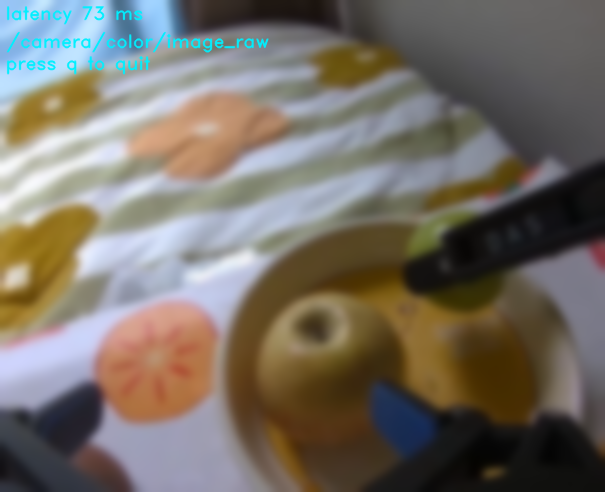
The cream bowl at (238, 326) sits 9 inches from the camera.
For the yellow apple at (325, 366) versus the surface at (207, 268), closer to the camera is the yellow apple at (325, 366).
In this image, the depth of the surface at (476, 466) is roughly 4 inches.
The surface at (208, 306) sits 11 inches from the camera.
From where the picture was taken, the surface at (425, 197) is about 24 inches away.
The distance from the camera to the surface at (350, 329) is 7 inches.
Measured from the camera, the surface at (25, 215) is 24 inches away.
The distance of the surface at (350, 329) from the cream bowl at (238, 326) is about 3 inches.
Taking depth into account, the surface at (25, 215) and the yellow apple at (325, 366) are 26 inches apart.
